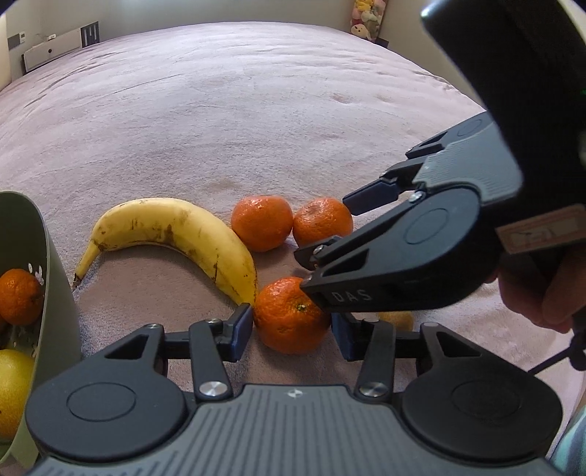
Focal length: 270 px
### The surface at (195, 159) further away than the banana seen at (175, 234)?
yes

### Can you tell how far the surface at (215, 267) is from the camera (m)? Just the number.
0.175

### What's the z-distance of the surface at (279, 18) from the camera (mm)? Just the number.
1600

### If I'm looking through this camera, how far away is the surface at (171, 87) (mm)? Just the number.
399

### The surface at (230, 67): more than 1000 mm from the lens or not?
no

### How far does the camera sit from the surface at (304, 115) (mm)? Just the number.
358

